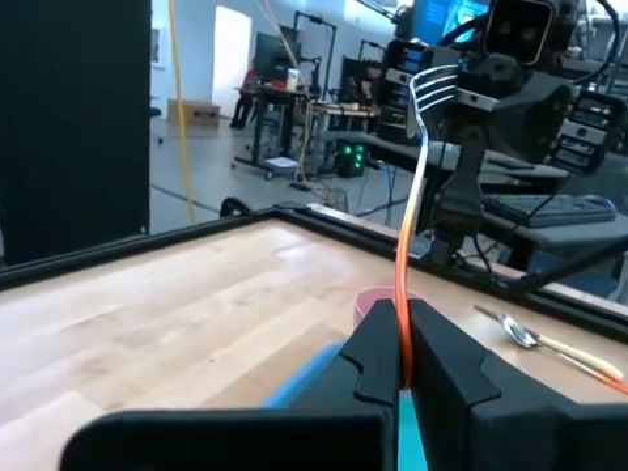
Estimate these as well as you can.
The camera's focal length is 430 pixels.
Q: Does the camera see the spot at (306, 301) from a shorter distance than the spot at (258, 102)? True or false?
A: True
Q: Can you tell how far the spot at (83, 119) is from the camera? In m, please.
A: About 2.33 m
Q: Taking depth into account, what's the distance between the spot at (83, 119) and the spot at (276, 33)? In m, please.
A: About 3.43 m
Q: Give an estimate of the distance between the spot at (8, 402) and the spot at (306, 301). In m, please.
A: About 0.34 m
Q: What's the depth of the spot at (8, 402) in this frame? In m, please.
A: About 0.38 m
